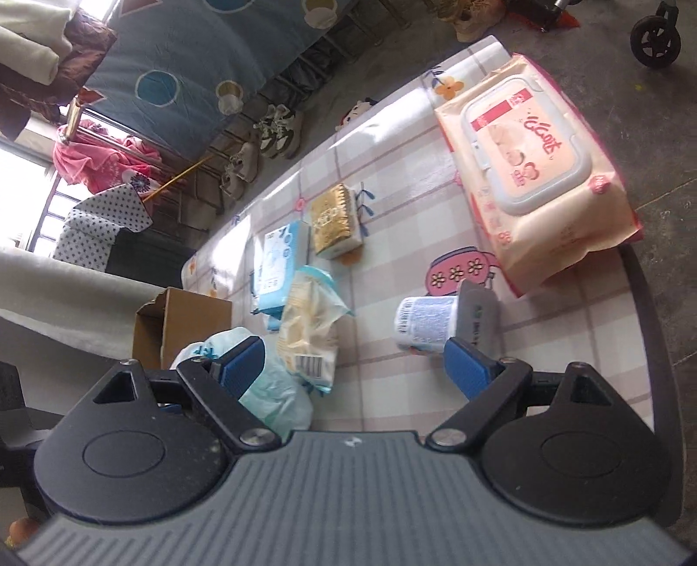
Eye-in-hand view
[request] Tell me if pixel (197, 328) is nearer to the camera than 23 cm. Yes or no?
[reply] No
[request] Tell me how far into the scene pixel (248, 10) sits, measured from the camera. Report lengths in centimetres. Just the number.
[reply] 96.9
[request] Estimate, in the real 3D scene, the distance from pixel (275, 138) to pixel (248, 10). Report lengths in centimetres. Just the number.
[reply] 65.7
